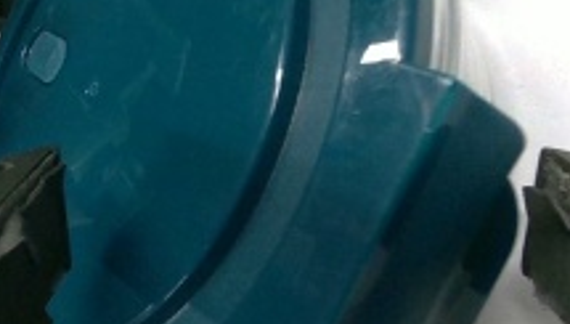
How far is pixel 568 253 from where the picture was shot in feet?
0.28

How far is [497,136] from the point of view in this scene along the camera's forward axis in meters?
0.07

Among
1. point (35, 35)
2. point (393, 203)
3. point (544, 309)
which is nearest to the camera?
point (393, 203)

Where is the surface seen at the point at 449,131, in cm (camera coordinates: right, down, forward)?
(1.9, -0.4, 6.9)

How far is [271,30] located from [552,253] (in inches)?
2.12

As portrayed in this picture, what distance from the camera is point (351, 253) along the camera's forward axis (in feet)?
0.23

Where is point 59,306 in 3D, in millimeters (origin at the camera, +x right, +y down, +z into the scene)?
(-38, 24, 95)

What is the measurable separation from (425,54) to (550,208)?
3.2cm

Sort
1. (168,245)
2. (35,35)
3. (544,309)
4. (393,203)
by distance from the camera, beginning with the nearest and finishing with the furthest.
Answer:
(393,203) → (168,245) → (544,309) → (35,35)

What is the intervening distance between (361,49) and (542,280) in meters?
0.05

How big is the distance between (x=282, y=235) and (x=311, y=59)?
2.6 centimetres

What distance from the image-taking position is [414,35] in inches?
2.96

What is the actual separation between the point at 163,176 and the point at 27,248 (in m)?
0.03

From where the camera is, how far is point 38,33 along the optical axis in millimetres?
149

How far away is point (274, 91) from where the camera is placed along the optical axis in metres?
0.09

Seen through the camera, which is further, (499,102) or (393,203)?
(499,102)

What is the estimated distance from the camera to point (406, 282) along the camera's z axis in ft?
0.24

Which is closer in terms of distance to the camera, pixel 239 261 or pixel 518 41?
pixel 239 261

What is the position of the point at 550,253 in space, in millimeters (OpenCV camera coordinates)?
(39, 14, 89)

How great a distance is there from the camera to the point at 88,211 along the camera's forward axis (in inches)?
4.22

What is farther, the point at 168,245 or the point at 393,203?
the point at 168,245

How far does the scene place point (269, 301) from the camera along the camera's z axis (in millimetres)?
78

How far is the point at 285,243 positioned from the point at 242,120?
0.02 meters
